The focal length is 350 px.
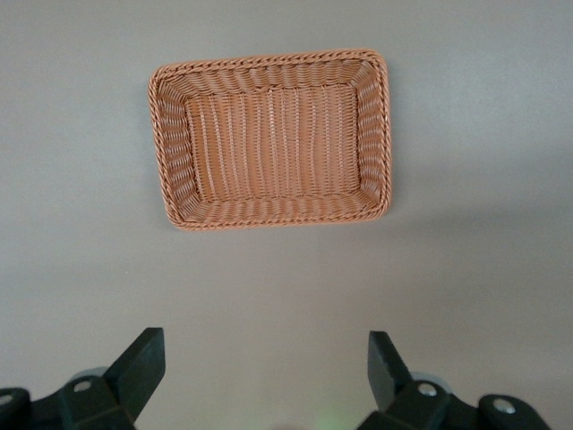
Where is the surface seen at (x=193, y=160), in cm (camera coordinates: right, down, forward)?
(-15.7, -9.5, 57.1)

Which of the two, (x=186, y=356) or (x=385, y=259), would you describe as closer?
(x=385, y=259)

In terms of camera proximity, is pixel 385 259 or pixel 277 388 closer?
pixel 385 259

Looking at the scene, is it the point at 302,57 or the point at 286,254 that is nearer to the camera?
the point at 302,57

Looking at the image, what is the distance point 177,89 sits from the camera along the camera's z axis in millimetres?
525

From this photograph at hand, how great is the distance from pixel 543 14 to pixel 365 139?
1.045 feet

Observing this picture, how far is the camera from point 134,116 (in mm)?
565

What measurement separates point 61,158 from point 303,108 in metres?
0.41

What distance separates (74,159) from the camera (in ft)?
1.91

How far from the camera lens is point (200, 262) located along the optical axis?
0.61m

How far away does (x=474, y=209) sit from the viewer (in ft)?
1.89

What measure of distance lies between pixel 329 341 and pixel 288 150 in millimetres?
352

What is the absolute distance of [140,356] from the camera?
0.12 metres

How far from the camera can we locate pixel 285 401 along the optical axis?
0.66 meters

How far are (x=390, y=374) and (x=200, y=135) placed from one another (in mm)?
516

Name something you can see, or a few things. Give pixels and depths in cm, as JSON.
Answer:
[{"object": "brown basket", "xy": [269, 210], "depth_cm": 55.2}]

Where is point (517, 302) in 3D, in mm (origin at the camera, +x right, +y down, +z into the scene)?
(404, 147, 607)

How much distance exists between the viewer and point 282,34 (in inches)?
21.00
